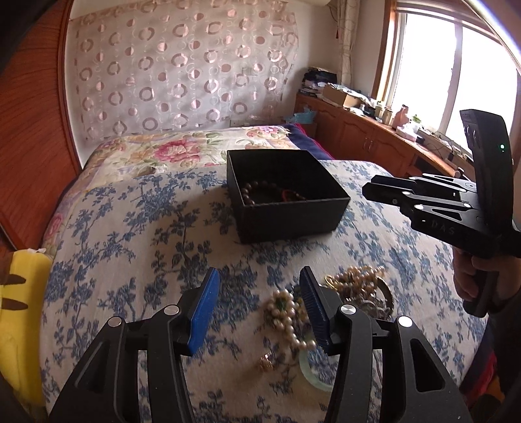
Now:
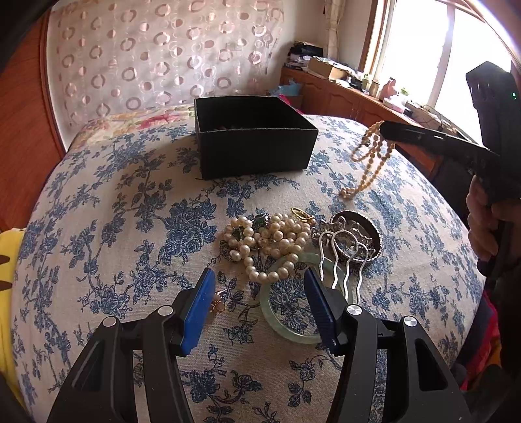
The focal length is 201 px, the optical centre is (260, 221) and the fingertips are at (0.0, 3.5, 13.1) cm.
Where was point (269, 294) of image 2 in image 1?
[306, 355]
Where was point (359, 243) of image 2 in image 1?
[378, 308]
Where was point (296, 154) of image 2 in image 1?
[328, 220]
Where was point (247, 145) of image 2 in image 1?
[286, 216]
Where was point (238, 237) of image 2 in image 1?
[280, 307]
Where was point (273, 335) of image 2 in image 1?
[308, 386]
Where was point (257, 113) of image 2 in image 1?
[287, 168]
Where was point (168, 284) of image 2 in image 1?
[219, 348]
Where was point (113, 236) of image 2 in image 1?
[156, 298]
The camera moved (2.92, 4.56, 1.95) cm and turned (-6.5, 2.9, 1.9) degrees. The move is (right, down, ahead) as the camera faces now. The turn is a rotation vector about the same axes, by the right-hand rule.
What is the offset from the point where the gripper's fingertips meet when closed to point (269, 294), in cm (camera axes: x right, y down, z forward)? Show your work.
Same point in image 1: (306, 355)
Lens distortion: too large to triangulate
Estimated depth ≈ 13.5 cm
Right of the camera ≈ 0.6 cm
Down from the camera ≈ 5.2 cm
From the fingertips = (right, down, depth) − fingertips = (0.6, 5.2, 13.5) − (0.0, 3.5, 13.1) = (0.6, 1.7, 0.4) cm
If I closed now, would that point be between the fingertips? maybe
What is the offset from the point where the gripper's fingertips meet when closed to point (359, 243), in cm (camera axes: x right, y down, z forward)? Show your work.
Same point in image 1: (378, 308)
Lens distortion: too large to triangulate
Estimated depth ≈ 16.2 cm
Right of the camera ≈ 8.8 cm
Down from the camera ≈ 1.9 cm
From the fingertips = (right, down, depth) − fingertips = (8.8, 1.9, 16.2) − (0.0, 3.5, 13.1) = (8.8, -1.6, 3.1) cm
If I closed now, would that point be between the fingertips? no
